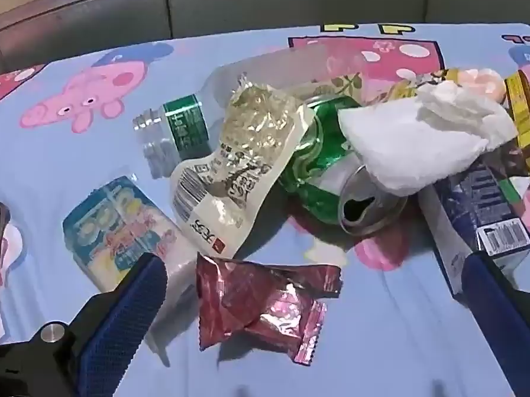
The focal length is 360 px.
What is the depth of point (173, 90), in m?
0.386
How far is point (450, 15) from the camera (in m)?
0.971
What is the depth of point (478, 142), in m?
0.227
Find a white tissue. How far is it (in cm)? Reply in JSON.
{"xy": [424, 138], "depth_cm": 22.7}
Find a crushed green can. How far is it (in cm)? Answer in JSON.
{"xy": [325, 173], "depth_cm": 22.4}
